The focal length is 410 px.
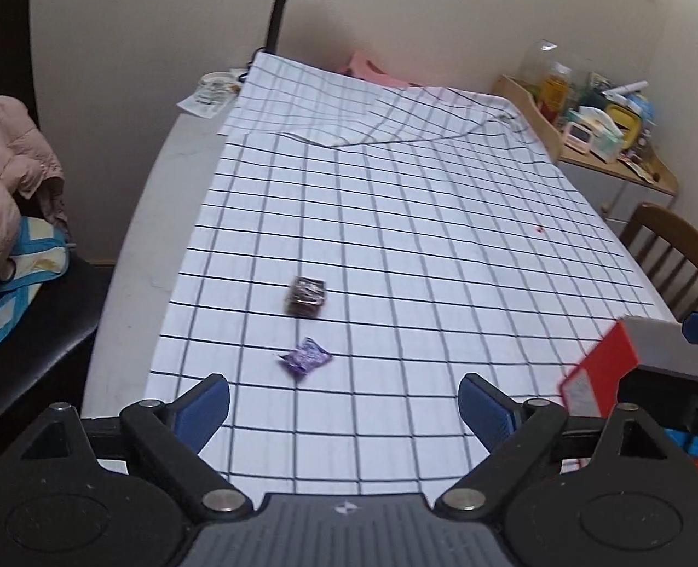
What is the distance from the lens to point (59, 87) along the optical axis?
0.79 meters

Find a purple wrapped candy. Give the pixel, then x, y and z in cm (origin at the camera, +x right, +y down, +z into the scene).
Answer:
(305, 358), at (-3.7, 6.3, 34.4)

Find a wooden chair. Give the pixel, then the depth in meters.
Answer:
[689, 256], 0.811 meters

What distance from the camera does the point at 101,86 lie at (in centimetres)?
82.1

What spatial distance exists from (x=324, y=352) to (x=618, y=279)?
0.51 meters

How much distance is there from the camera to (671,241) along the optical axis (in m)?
0.84

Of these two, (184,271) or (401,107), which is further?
(401,107)

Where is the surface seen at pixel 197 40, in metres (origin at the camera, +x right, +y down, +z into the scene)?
(-0.362, -0.582, 0.807)

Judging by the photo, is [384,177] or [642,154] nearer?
[384,177]

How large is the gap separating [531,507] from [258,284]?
37.2 centimetres

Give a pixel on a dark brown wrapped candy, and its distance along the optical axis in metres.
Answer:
(305,296), 0.377 metres

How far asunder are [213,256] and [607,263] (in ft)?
1.98

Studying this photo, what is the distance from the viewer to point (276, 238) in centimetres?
45.8

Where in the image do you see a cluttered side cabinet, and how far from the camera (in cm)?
(611, 136), 87.5 cm

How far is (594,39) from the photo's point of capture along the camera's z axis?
0.93 metres

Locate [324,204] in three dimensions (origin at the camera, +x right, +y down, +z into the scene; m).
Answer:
(-0.031, -0.101, 0.523)

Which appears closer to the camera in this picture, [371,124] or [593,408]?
[593,408]

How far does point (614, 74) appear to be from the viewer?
1015 millimetres

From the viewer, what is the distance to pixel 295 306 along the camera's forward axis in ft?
1.24

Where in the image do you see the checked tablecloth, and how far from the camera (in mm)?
(403, 223), 533 mm

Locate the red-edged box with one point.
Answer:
[600, 370]

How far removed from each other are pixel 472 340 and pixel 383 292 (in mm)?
107

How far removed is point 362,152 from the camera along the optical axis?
652 mm
